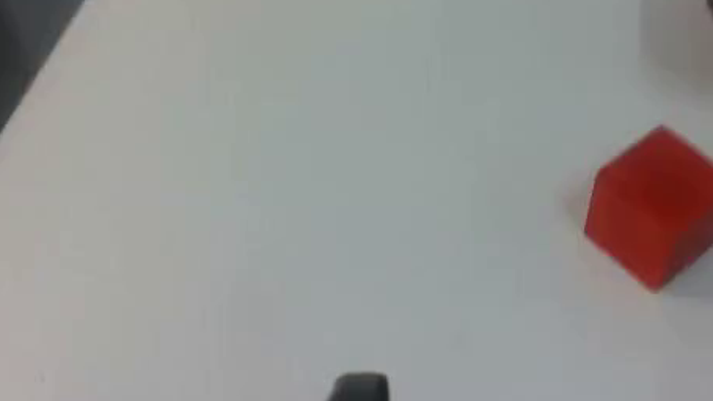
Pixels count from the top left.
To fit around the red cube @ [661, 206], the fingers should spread 6.8 centimetres.
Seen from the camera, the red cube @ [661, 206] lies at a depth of 45.2 centimetres.
